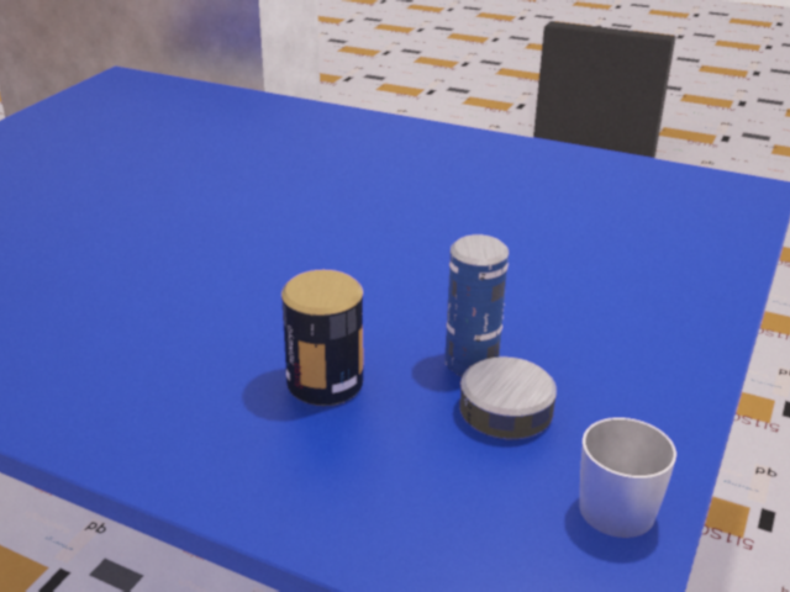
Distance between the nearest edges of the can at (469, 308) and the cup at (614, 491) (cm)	16 centimeters
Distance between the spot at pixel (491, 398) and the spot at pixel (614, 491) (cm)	15 centimeters
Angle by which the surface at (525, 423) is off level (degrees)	90°
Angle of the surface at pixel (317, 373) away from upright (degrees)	0°
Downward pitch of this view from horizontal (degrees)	32°
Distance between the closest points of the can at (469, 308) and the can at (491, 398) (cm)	1 centimeter
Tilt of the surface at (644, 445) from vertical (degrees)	3°
